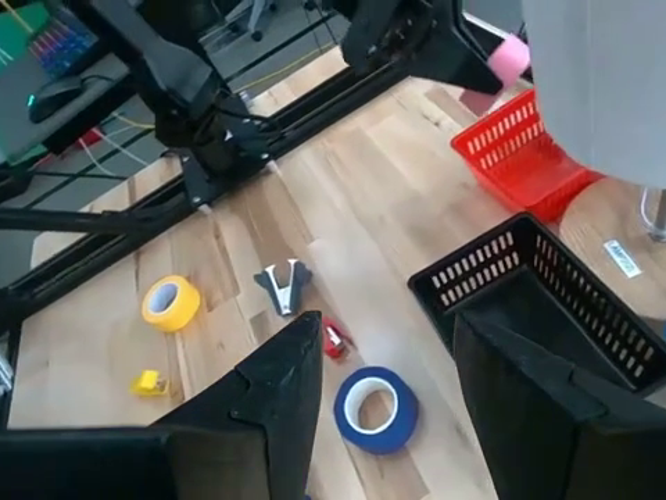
- Determine the left-right offset of the black slotted plastic basket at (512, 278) from the fingertips. Use centimeters. Use a full sentence.
- For the fingers to line up with the black slotted plastic basket, the hand should shift 12.2 cm right.
- In the tool frame, what's the up-or-down component of the offset to the blue tape roll from the tool axis? Use centimeters. Use a full sentence.
- Looking through the wrist camera, the vertical separation between the gripper's forward line and the blue tape roll is 18.5 cm down.
- How far forward until the jaws are level with the blue tape roll? Use centimeters. Use a full sentence.
- Only counting the approach direction, the blue tape roll is forward of the fingertip plane by 16.0 cm.
